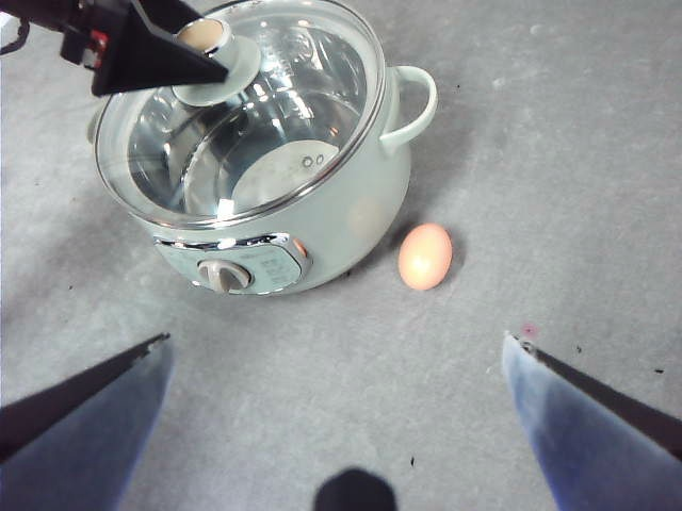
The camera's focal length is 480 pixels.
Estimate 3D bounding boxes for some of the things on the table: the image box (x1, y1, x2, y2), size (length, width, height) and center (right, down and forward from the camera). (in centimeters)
1. brown egg: [399, 224, 453, 291], [5.1, 4.1, 3.7], [7.2, 0.6, 40.1] cm

